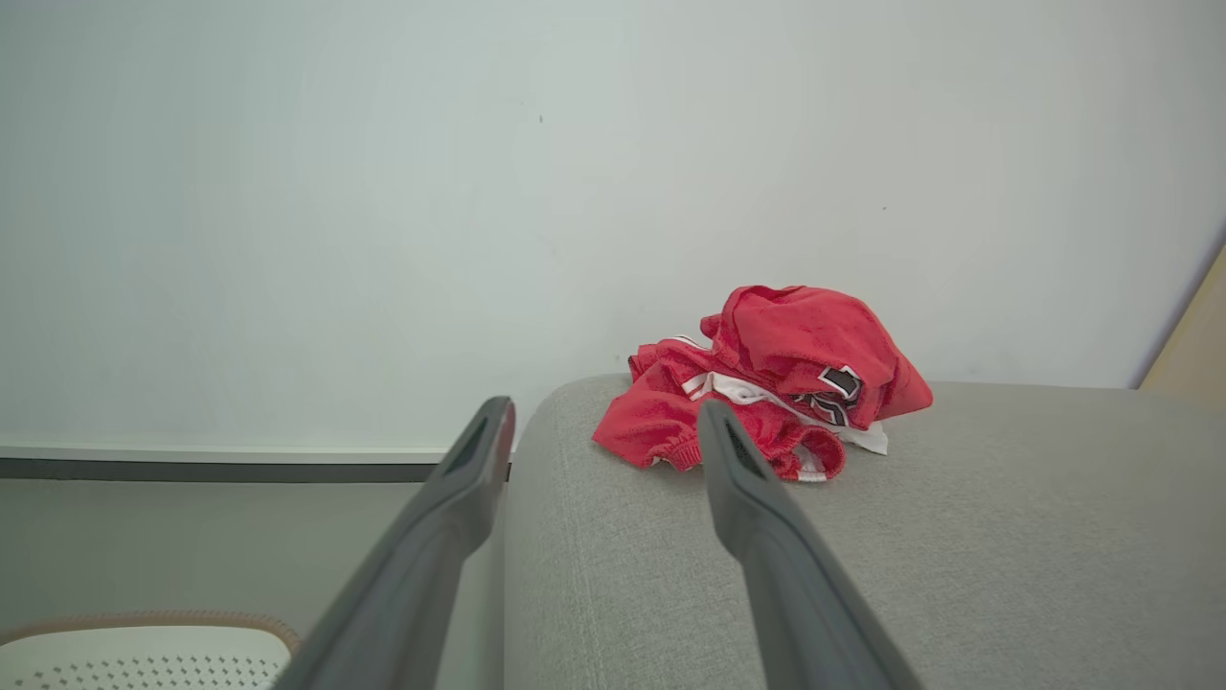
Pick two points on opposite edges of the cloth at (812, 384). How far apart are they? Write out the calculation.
Actual span: about 26.4 cm
Endpoints: (629, 367), (931, 396)
Apparent span = sqrt((931 - 629)^2 + (396 - 367)^2) = 303 px
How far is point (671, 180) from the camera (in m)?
0.67
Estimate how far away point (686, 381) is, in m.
0.38
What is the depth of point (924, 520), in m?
0.32
